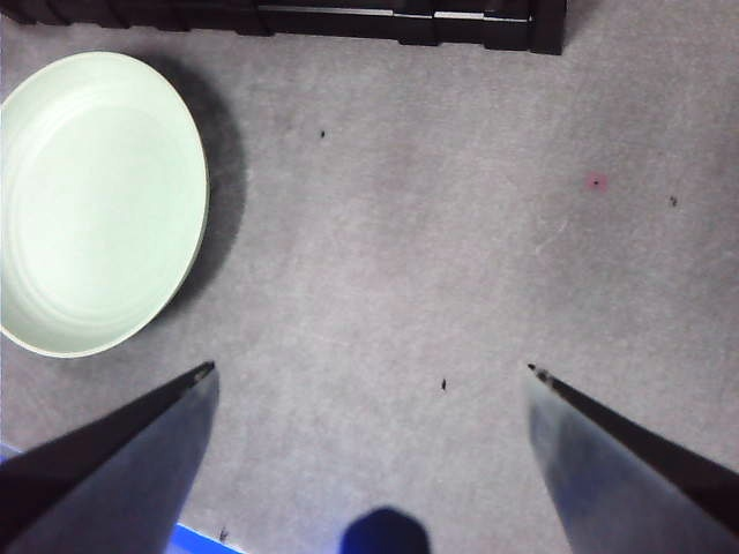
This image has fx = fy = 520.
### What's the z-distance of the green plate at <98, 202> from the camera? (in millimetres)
364 millimetres

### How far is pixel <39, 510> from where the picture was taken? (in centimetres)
7 centimetres

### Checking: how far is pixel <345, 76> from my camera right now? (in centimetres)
32 centimetres

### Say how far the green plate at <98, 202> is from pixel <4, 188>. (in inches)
3 inches

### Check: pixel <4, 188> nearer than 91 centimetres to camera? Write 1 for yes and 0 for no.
1

